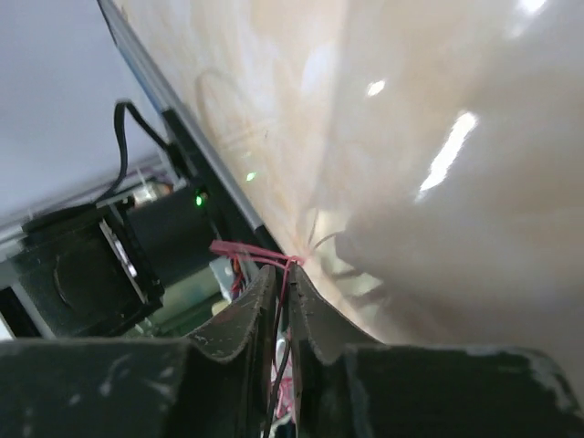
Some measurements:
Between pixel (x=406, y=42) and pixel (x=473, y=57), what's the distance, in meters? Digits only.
0.013
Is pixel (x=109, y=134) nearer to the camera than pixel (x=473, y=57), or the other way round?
pixel (x=473, y=57)
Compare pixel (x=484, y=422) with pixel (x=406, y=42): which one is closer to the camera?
pixel (x=484, y=422)
